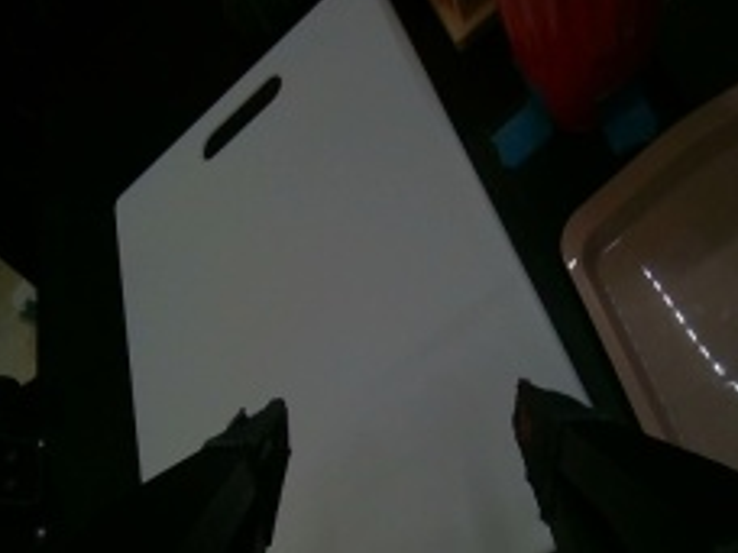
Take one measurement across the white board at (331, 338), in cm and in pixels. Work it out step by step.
Real size ≈ 26.8 cm
Edge pixels: (138, 436), (513, 247)
Apparent size = √((513 − 138)² + (436 − 247)²) = 420 px
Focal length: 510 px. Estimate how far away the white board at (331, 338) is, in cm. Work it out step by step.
Depth = focal length × real size ÷ apparent size = 510 × 26.8 ÷ 420 = 32.5 cm
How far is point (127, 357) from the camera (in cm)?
38.8
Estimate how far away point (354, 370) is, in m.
0.30
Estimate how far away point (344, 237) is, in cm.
32.9
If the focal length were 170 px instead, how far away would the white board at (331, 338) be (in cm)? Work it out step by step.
Depth = focal length × real size ÷ apparent size = 170 × 26.8 ÷ 420 = 10.8 cm
